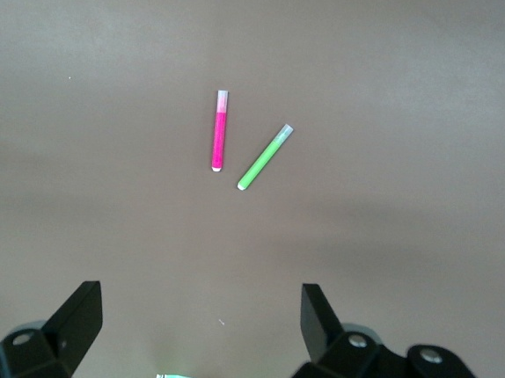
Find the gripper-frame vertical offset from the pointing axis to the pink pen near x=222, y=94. Up by 5.2in
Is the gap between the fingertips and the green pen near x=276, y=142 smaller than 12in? No
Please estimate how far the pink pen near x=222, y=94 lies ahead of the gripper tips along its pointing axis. 15.9in
